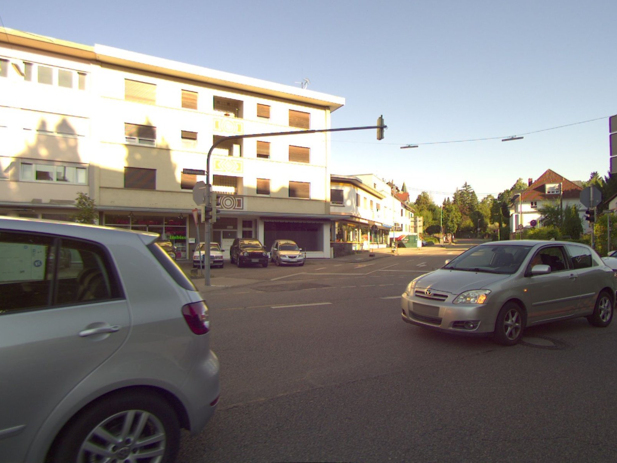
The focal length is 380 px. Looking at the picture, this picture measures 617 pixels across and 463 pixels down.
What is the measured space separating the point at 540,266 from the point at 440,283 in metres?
1.48

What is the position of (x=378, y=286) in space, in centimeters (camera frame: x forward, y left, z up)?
(1150, -214, -162)

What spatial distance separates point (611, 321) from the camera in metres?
6.62

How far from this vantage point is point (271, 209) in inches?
1153

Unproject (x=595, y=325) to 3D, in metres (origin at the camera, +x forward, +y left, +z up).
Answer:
(6.29, -4.85, -1.51)

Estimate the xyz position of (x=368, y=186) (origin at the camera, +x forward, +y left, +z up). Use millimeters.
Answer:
(44670, -7055, 5040)

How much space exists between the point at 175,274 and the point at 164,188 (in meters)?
25.3

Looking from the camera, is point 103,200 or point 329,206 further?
point 329,206

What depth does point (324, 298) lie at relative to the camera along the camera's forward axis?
9.50 meters

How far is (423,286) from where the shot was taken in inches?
223

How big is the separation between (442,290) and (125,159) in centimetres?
2435

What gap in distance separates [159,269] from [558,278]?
19.8 ft

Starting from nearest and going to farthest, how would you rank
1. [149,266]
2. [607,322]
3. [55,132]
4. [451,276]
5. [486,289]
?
[149,266]
[486,289]
[451,276]
[607,322]
[55,132]

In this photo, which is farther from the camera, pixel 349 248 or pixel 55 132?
pixel 349 248

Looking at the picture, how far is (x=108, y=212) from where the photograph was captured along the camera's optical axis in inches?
974

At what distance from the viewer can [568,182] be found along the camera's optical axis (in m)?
73.7

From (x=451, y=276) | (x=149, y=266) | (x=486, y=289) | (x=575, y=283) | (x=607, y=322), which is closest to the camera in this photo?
(x=149, y=266)

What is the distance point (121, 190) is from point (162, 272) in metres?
25.0

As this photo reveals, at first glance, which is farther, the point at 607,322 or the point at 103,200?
the point at 103,200

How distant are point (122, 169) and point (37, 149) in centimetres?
451

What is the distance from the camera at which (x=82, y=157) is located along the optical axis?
23.7 meters

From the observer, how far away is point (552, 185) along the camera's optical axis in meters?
73.6

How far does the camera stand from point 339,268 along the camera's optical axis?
63.2 feet
